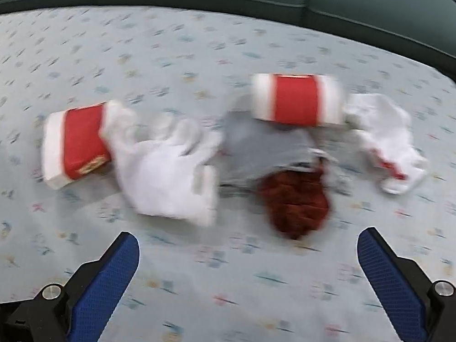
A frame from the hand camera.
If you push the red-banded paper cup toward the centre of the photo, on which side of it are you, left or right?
right
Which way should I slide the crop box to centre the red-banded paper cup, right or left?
right
